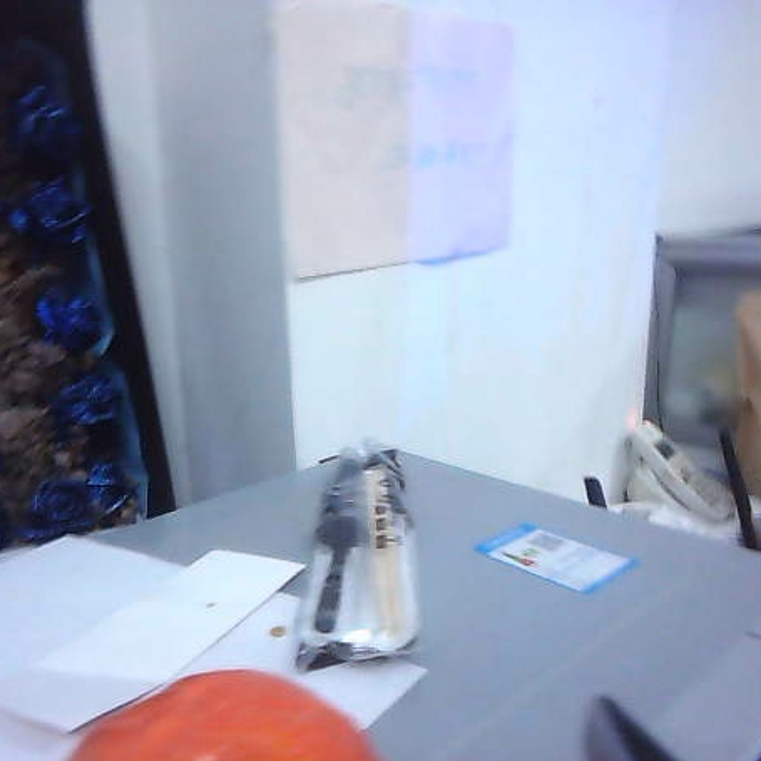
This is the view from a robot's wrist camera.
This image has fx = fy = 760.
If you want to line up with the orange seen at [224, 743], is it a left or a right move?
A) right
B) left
B) left
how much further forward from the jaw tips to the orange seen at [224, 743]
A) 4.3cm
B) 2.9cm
B) 2.9cm
